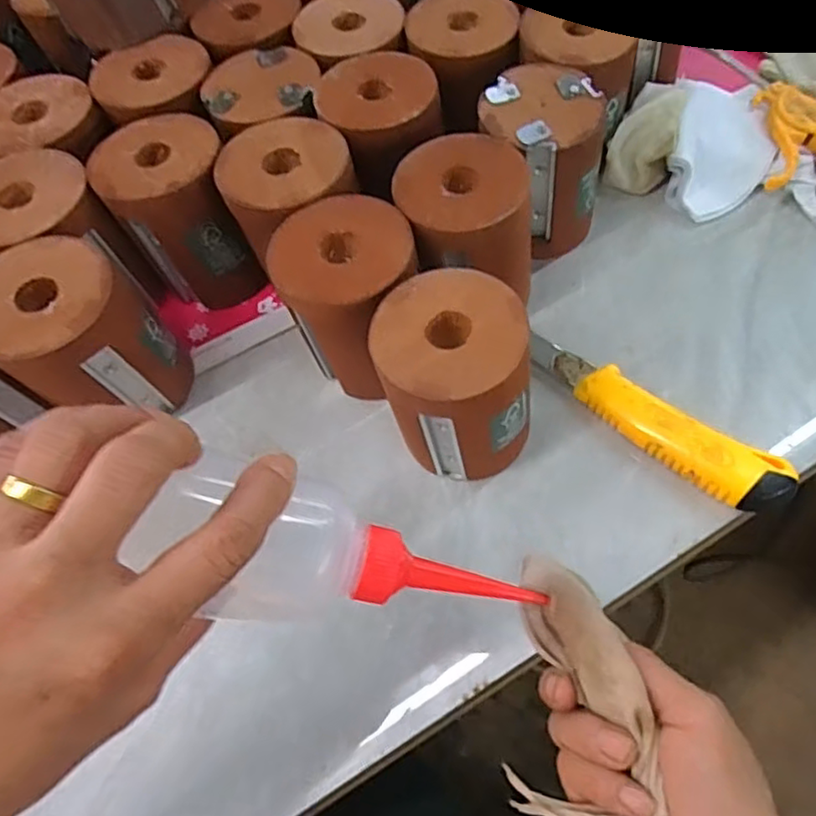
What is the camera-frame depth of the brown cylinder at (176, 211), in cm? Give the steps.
Opposite edges: (124, 125), (259, 292)
Physical span across the line of sight ≈ 14.5 cm
Span in the image = √((259 − 124)² + (292 − 125)²) = 215 px
Focal length ≈ 640 px
Depth = focal length × physical span / span in the image = 640 × 14.5 / 215 = 43.2 cm
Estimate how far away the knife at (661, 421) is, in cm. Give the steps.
Opposite edges: (530, 357), (790, 499)
Physical span across the line of sight ≈ 17.8 cm
Span in the image = √((790 − 530)² + (499 − 357)²) = 296 px
Depth = focal length × physical span / span in the image = 640 × 17.8 / 296 = 38.5 cm
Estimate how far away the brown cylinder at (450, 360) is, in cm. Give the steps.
Opposite edges: (449, 266), (449, 478)
Physical span across the line of sight ≈ 11.8 cm
Span in the image = 478 − 266 = 212 px
Depth = focal length × physical span / span in the image = 640 × 11.8 / 212 = 35.6 cm
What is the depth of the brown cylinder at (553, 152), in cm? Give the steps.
Opposite edges: (509, 68), (583, 241)
Physical span across the line of sight ≈ 12.9 cm
Span in the image = √((583 − 509)² + (241 − 68)²) = 188 px
Depth = focal length × physical span / span in the image = 640 × 12.9 / 188 = 43.9 cm
